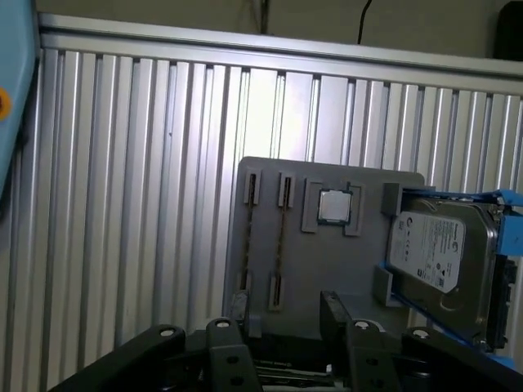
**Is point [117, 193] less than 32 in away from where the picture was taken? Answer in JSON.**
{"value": true}

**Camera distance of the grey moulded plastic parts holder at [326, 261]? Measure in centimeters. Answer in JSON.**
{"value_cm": 35.6}

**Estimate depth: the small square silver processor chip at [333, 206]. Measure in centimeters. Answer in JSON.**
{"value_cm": 34.1}

